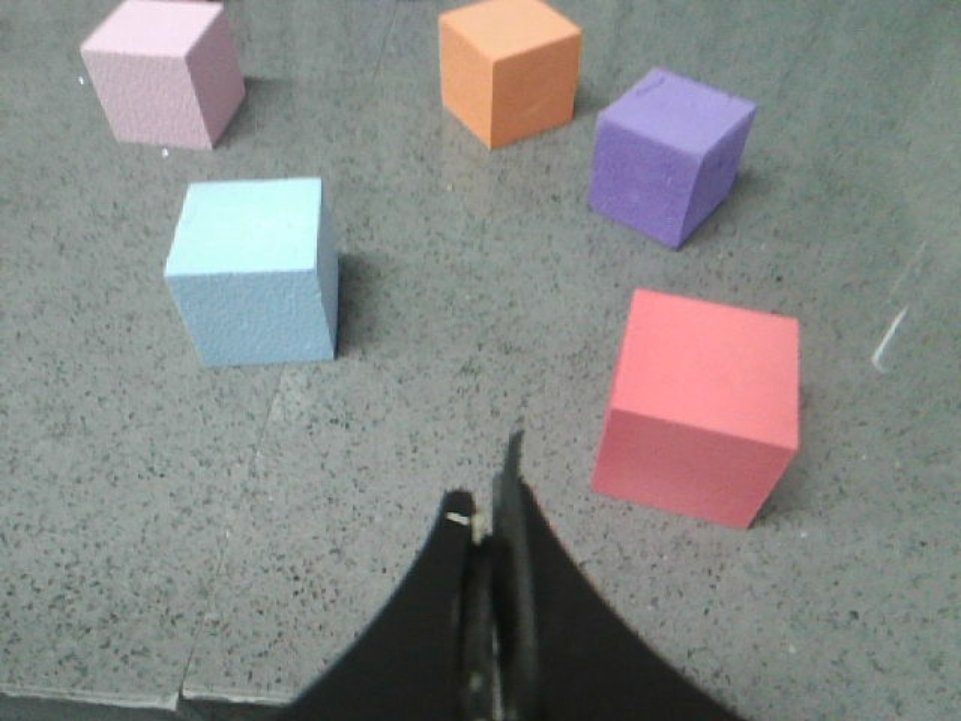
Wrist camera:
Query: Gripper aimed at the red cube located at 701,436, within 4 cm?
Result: no
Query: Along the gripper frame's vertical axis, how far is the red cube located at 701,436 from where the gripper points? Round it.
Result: 5 cm down
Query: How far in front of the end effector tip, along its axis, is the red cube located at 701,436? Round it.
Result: 13 cm
